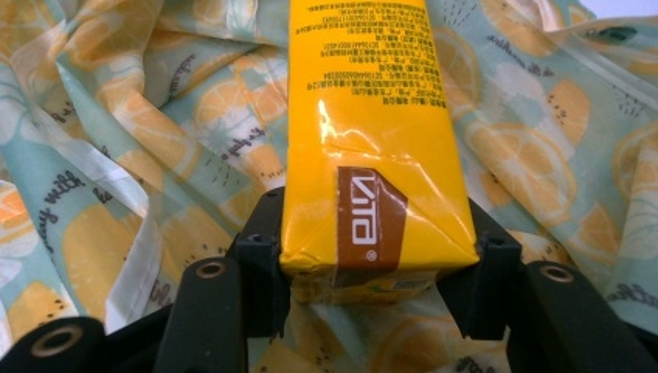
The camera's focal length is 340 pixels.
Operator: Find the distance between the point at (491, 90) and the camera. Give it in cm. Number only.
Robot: 13.8
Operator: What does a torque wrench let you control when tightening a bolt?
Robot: How much torque is applied
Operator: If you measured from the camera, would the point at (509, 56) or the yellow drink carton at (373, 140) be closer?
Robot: yellow drink carton at (373, 140)
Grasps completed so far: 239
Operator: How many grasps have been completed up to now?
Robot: 239 grasps
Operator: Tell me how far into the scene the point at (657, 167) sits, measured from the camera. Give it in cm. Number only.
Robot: 11.5
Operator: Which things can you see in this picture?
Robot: A yellow carton, a patterned cloth and two black gripper fingers.
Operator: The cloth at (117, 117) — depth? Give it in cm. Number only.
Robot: 10.5
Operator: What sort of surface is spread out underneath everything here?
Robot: A fruit-patterned cloth
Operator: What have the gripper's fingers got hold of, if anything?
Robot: A yellow Vita carton
